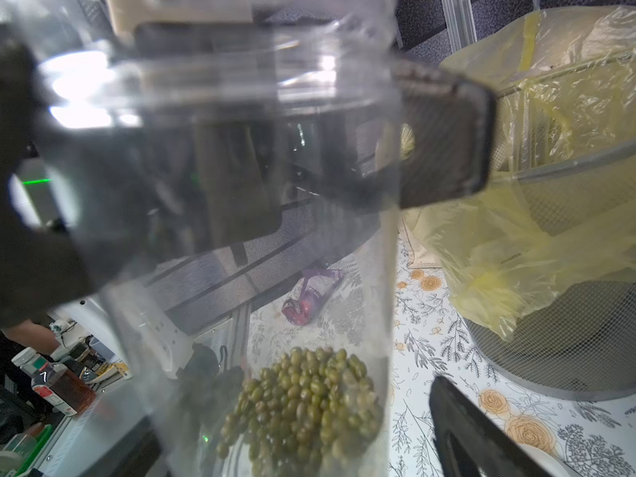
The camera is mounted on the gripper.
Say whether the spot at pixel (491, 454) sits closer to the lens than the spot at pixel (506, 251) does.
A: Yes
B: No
A
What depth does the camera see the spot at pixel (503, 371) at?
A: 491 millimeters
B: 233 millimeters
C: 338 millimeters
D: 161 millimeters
C
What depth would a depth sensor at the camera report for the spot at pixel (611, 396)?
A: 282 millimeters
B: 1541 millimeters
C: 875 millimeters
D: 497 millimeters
A
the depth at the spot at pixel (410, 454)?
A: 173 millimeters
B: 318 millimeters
B
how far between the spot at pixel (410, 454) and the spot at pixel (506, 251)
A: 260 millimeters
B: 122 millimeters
A
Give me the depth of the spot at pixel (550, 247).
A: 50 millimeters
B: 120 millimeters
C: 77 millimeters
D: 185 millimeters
D
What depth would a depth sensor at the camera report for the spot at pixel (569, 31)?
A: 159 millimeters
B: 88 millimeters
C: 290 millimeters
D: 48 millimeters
C
